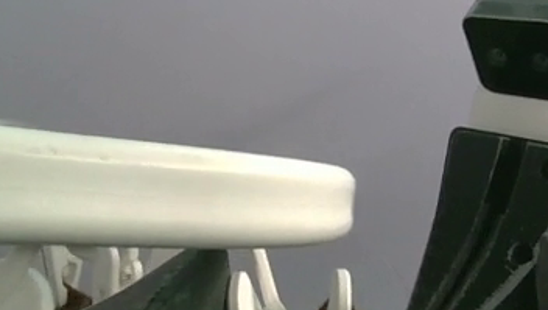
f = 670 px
Check whether the distance from the camera to pixel column 175, row 170 exceeds 56 mm. Write 1 for yes and 0 for no.
1
So how far away from us is pixel column 453, row 21 in this picture? Roughly is fine.
552 mm.
Would you say pixel column 288, row 179 lies more than 150 mm from where the camera is? Write 1 for yes and 0 for no.
0
how far is pixel column 386, row 231 from pixel column 410, row 134 in real life
Roughly is fine.
92 mm.
Depth estimate for pixel column 410, row 134, please. Roughly is fine.
579 mm.
Please report the distance between the lens and pixel column 28, row 206. Roughly is fine.
97 mm.
How far back from the lens is pixel column 386, row 231? Roughly is fine.
602 mm.
What's the range from the camera to pixel column 22, row 77? Roughly is fine.
633 mm.
